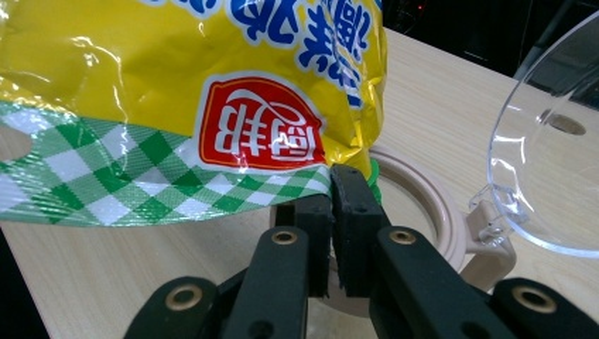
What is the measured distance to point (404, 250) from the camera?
6.5 cm

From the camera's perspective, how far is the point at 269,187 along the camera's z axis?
3.48 inches

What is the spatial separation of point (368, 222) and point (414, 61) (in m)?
0.471

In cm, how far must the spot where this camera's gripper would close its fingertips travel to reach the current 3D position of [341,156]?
1.3

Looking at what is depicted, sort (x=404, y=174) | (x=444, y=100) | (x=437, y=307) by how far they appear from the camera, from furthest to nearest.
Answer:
(x=444, y=100)
(x=404, y=174)
(x=437, y=307)

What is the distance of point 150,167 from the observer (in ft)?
0.258

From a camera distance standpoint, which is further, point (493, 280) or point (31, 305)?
point (31, 305)

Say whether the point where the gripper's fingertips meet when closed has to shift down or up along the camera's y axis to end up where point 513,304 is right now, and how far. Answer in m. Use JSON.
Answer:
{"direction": "down", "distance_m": 0.017}

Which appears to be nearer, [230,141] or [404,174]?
[230,141]

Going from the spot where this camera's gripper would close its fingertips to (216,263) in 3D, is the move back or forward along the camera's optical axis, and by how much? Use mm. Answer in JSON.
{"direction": "forward", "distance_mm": 88}

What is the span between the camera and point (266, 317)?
0.048 meters

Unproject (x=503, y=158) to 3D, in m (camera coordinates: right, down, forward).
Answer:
(0.083, -0.004, 0.124)

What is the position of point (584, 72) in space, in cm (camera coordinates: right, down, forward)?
(10.3, -3.5, 11.1)

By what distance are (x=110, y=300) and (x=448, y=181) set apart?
0.278m

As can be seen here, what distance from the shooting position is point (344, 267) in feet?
0.249

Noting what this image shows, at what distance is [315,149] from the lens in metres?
0.101

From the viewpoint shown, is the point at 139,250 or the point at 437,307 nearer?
the point at 437,307

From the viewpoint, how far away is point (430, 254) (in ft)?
0.208

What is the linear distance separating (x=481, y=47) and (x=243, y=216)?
78.58 inches

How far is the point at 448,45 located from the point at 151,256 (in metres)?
1.911

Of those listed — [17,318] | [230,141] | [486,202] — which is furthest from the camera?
[17,318]

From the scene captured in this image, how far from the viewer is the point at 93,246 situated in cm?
19.9

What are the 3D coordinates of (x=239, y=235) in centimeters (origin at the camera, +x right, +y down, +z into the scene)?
(-4.2, 4.7, 21.8)

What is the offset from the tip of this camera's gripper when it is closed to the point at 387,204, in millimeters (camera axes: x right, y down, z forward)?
(35, 11, 39)

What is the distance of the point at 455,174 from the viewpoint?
293 millimetres

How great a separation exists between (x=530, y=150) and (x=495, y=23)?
1.978 metres

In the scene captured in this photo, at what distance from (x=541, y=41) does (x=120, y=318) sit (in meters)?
1.720
